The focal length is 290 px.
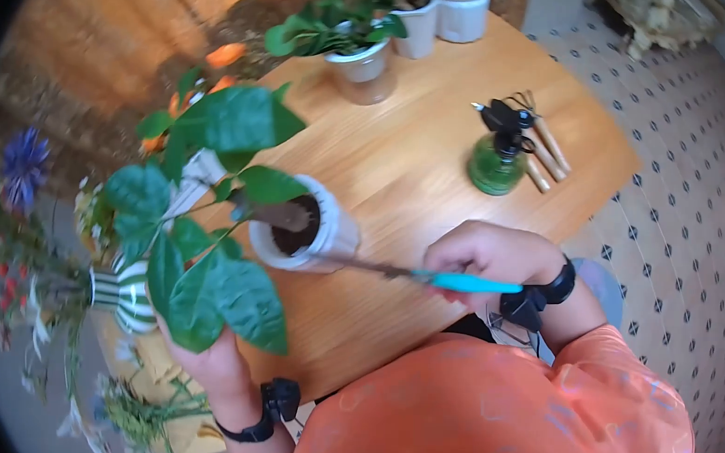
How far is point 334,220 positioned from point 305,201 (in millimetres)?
39

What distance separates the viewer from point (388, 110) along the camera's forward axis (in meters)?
0.442

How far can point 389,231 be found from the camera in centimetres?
38.9

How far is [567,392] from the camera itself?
14.7 centimetres

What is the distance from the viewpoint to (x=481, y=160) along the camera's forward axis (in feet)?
1.102

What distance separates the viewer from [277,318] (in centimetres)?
15.5

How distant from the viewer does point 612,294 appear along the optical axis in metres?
0.504

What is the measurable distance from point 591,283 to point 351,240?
0.592 metres

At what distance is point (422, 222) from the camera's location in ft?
1.255

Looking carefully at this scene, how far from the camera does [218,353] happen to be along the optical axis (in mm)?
170

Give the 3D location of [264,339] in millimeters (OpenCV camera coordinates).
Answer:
(-59, 65, 151)

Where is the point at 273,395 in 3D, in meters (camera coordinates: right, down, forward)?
(-0.103, 0.183, 0.266)

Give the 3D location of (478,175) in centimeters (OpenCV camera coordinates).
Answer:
(14.8, -6.7, 34.4)

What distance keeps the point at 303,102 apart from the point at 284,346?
458 mm

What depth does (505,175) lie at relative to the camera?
323 mm
